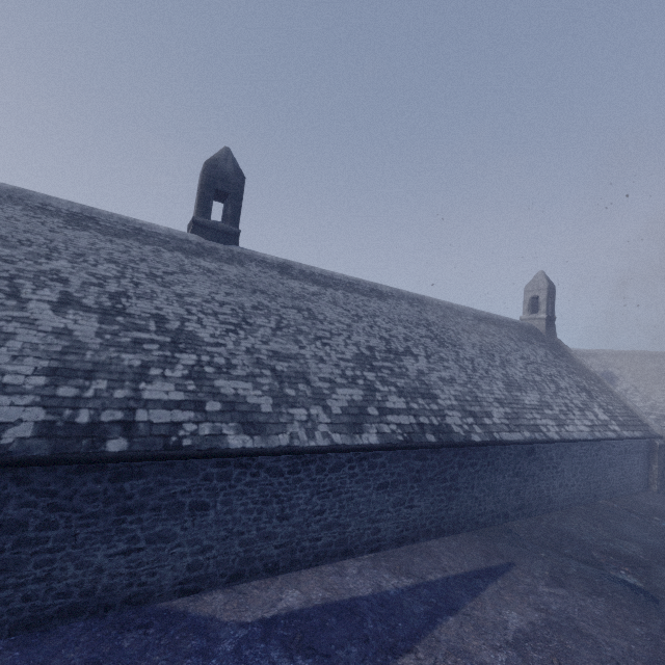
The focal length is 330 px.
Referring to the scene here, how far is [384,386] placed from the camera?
10.8m

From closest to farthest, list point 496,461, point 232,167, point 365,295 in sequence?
point 496,461, point 232,167, point 365,295

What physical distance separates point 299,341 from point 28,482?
23.0 ft

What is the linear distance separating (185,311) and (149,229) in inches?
178

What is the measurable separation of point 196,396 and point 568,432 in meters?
14.8

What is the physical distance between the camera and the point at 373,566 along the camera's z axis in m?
8.27

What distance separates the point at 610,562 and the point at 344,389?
935 cm

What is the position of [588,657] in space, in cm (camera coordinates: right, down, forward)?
(482, 611, 625)

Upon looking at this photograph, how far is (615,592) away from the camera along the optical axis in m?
8.35

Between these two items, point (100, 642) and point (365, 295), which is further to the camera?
point (365, 295)

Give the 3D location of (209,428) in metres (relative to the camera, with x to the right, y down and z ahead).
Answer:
(-2.60, 2.03, 7.03)

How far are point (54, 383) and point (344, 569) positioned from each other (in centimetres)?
751

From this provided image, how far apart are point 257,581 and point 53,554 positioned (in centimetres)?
387

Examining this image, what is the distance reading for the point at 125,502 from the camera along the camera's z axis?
20.0ft

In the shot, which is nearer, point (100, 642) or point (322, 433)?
point (100, 642)

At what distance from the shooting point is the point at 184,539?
6.58 metres

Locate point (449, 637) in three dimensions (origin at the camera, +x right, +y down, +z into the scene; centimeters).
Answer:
(223, 581, 634)

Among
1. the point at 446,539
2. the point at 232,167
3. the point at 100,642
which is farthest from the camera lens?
the point at 232,167

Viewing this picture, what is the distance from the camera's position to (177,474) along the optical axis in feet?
21.4

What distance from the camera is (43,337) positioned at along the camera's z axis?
22.7ft

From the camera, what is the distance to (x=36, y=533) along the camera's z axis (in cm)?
548

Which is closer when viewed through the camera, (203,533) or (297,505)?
(203,533)

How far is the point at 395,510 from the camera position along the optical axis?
9250 mm
